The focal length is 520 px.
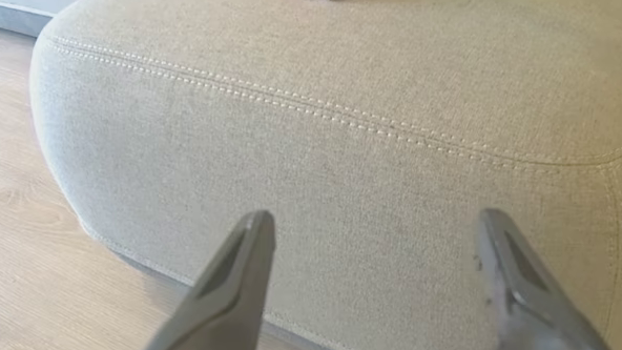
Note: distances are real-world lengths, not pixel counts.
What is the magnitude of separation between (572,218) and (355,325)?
0.195m

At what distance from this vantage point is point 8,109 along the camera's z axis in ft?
3.553

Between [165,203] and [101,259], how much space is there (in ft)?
1.070

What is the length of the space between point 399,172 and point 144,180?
0.242 m

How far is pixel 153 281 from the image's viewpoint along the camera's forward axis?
0.705 m

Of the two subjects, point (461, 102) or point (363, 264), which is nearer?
point (461, 102)

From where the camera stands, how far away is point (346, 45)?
36.3 centimetres

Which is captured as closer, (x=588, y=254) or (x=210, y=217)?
(x=588, y=254)

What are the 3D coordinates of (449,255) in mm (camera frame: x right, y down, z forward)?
(86, 51, 316)

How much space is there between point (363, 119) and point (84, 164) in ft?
0.973

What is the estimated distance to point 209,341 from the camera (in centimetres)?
8.2

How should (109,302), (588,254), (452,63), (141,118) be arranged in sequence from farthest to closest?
(109,302) > (141,118) > (452,63) > (588,254)

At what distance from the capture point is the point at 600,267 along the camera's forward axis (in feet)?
0.948

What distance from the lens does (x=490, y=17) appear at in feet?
1.195

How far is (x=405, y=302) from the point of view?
359 millimetres

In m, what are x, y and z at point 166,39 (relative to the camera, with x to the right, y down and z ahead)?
(-0.111, -0.106, 0.422)

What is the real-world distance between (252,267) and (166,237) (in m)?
0.420

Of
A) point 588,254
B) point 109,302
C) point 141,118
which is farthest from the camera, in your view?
point 109,302

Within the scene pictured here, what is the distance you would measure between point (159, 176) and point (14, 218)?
492 mm

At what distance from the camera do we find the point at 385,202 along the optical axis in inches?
12.89

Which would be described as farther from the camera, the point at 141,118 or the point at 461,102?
the point at 141,118

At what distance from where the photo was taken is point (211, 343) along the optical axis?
83 millimetres

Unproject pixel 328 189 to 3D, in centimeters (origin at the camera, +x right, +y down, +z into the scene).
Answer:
(1.2, 1.0, 35.0)
